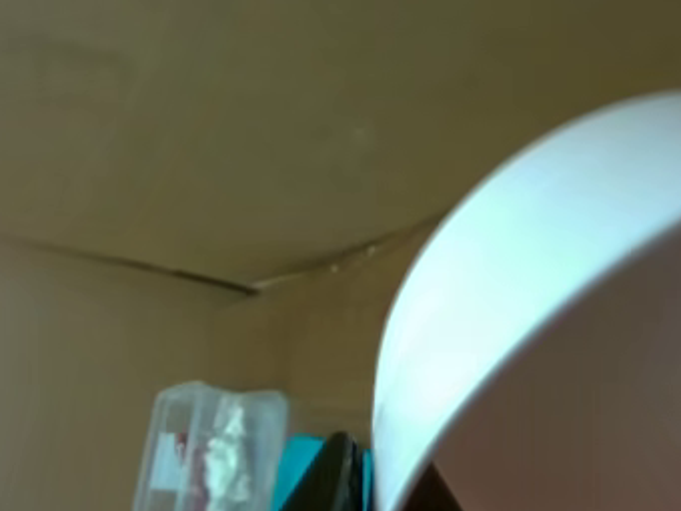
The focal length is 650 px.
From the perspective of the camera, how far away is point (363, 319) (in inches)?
24.16

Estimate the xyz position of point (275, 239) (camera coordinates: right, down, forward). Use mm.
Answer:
(-67, -17, 685)

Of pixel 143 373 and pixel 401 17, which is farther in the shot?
pixel 143 373

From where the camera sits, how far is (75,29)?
1.125 feet

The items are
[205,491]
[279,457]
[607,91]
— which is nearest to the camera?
[607,91]

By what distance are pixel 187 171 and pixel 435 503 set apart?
0.48 m

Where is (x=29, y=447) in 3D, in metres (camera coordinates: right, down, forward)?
(-0.500, 0.309, 1.075)

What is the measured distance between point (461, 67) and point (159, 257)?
24.20 inches

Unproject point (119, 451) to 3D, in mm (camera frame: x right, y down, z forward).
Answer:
(-371, 329, 1120)

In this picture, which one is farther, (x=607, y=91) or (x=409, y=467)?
(x=607, y=91)

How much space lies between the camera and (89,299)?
113.1cm

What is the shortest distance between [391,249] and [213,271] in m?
0.37

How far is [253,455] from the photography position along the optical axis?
795 mm

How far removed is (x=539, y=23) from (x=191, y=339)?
1002 mm

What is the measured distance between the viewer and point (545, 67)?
0.31 m

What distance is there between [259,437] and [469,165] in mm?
493

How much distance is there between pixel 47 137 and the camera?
49.8cm

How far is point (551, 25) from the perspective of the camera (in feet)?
0.92

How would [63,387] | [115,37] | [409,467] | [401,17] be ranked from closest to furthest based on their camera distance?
[409,467], [401,17], [115,37], [63,387]

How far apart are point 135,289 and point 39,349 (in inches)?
7.02

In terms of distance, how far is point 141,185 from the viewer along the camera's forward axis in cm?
57.4

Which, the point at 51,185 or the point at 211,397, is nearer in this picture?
the point at 51,185

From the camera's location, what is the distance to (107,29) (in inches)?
13.32
